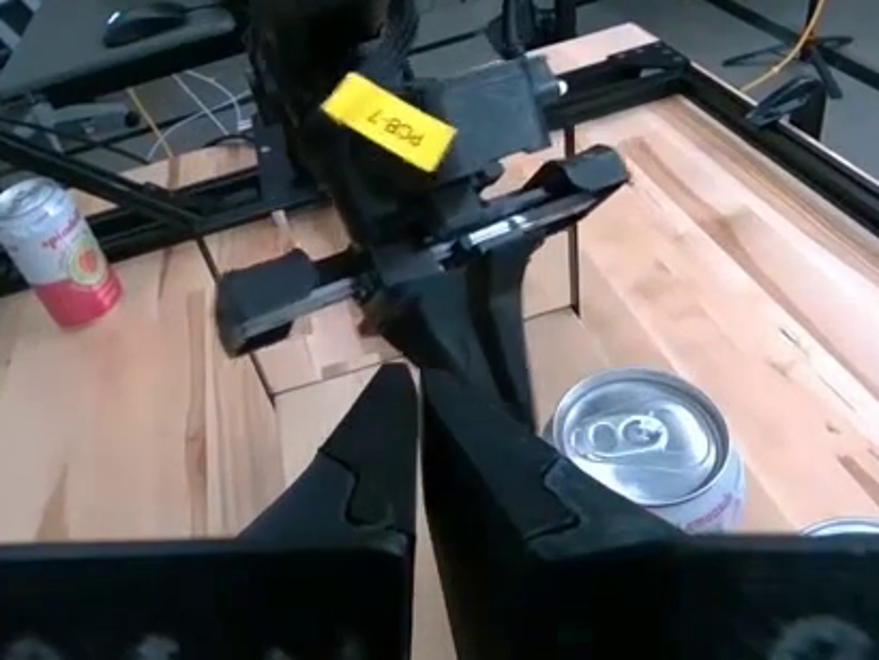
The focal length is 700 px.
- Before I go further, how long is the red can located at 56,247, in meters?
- 0.129 m, roughly.
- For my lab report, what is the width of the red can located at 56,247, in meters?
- About 0.065 m across.
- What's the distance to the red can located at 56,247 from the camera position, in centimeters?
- The depth is 56.1 cm.
